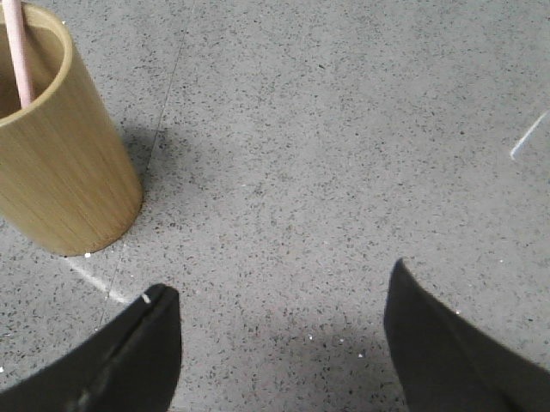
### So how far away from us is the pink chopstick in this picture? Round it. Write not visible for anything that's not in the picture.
~8 in

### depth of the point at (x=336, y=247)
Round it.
~11 in

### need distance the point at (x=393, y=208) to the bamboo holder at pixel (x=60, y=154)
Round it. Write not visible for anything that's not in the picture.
~8 in

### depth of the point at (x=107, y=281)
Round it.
~11 in

